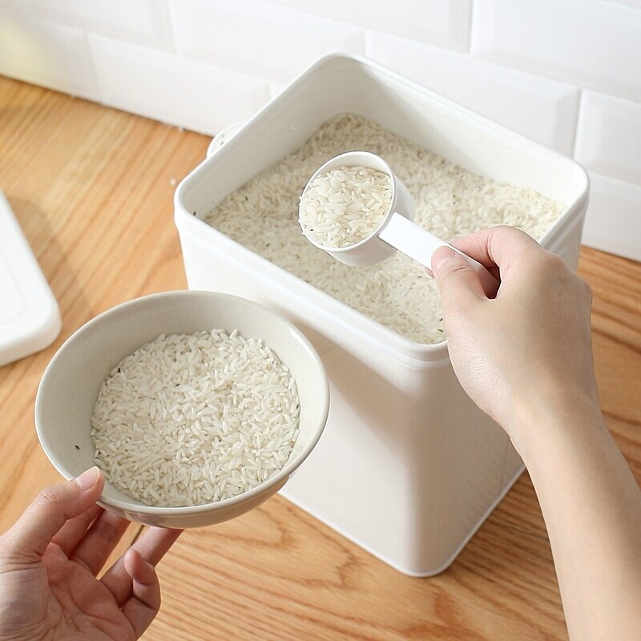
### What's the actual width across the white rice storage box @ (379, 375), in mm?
~209 mm

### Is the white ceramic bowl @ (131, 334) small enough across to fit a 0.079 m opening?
no

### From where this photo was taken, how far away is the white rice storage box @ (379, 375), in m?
~0.774 m

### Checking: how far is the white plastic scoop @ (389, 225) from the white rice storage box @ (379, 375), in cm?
~7.5 cm

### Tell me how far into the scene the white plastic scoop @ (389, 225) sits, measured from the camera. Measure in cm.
~77.4 cm

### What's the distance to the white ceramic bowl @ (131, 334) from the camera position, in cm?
~82.7 cm

